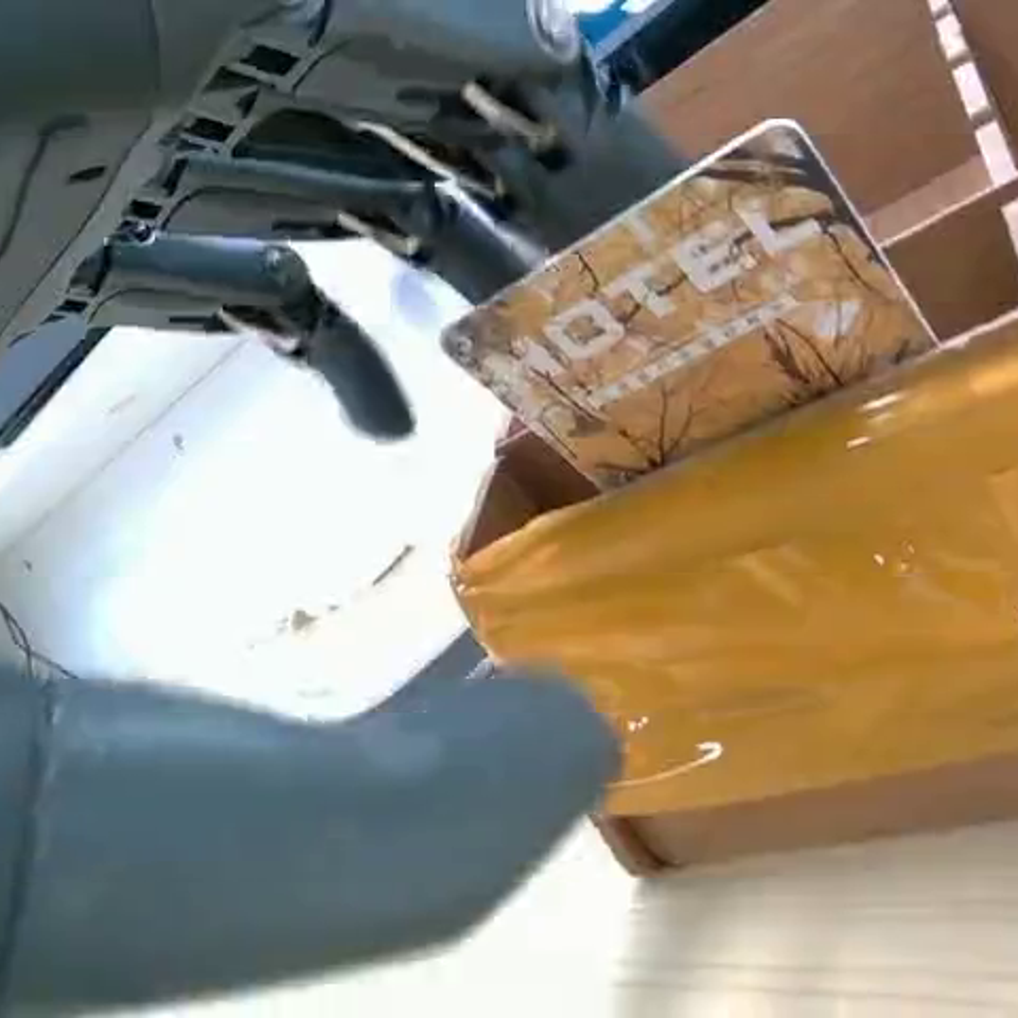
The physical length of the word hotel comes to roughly fifty-four millimetres.
